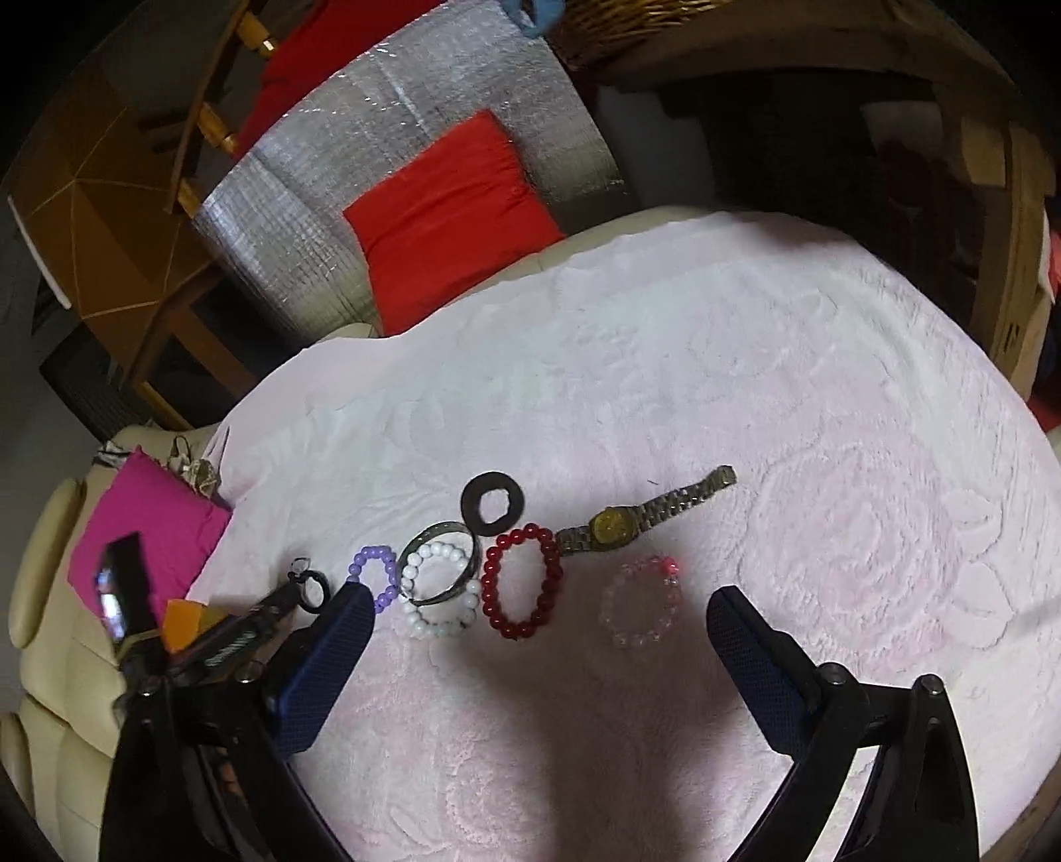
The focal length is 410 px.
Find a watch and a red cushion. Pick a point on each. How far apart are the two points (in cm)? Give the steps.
Watch: pixel (613, 528), depth ≈ 22.2 cm
Red cushion: pixel (458, 213), depth ≈ 66.7 cm
Difference in the image plane ≈ 55.6 cm
Depth difference = 66.7 - 22.2 = 44.5 cm
Total distance = √(difference in the image plane² + depth difference²) = √(55.6² + 44.5²) = 71.2 cm
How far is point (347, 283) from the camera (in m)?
0.927
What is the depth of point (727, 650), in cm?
9.2
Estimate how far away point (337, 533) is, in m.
0.343
